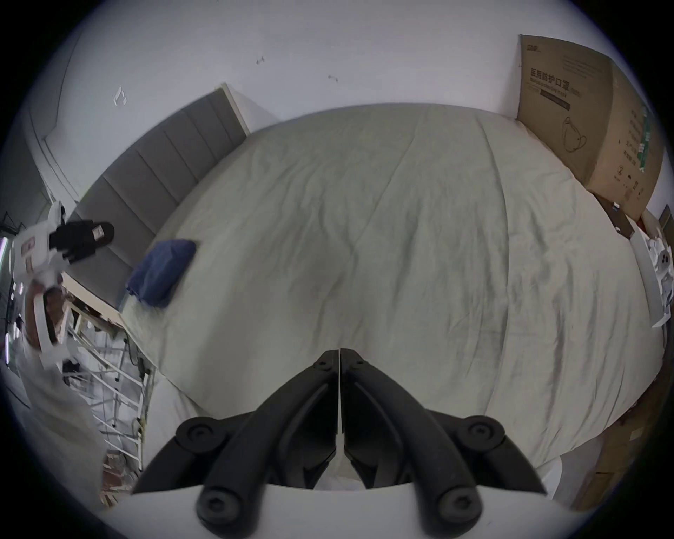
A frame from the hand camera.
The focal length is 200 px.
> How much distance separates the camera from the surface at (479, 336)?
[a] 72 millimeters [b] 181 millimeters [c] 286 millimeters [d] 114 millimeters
[b] 181 millimeters
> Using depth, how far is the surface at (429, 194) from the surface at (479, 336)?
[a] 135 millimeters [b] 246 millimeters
[b] 246 millimeters
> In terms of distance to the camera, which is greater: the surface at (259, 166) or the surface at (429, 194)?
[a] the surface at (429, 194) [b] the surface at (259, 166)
[b] the surface at (259, 166)
